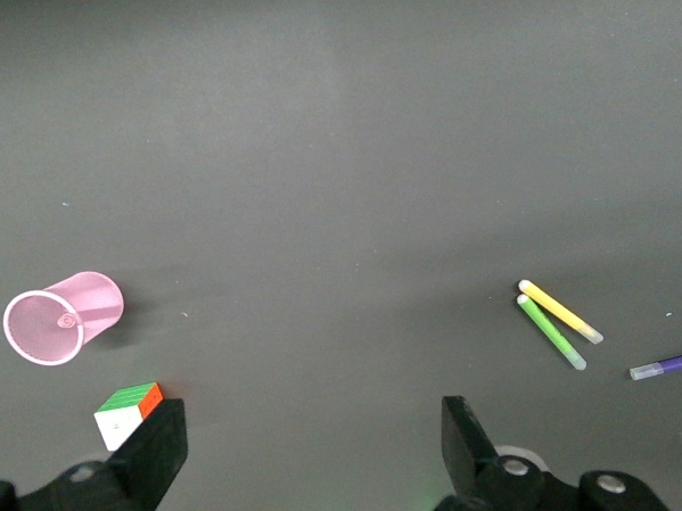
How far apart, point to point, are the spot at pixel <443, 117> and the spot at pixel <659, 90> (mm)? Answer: Around 248 mm.
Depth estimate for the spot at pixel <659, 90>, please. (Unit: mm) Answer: Around 502 mm.
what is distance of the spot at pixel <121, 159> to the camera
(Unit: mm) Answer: Around 545 mm.
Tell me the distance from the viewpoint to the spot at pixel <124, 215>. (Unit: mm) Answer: Around 561 mm.
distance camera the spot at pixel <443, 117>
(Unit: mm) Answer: Around 519 mm.
